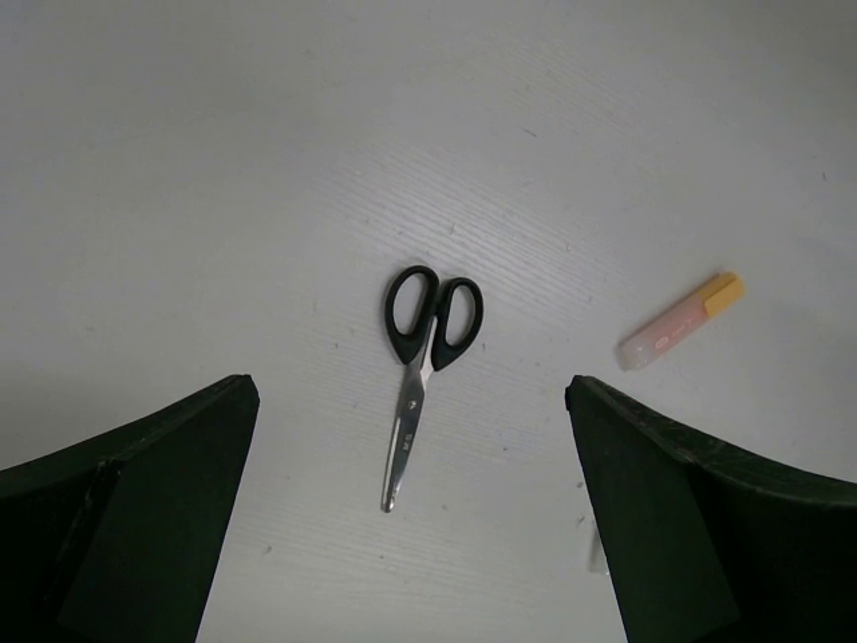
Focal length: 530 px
Q1. fingertips to the pink-orange marker at (650,342), forward component along the gripper's axis only, in inches?
A1. 6.0 inches

Q2. How far ahead, along the approach direction, is the scissors at (423,348) from the gripper fingers, in inches?
A2. 4.6 inches

Q3. Looking down from my wrist, is the pink-orange marker at (650,342) off to my left? True or false?
A3. false

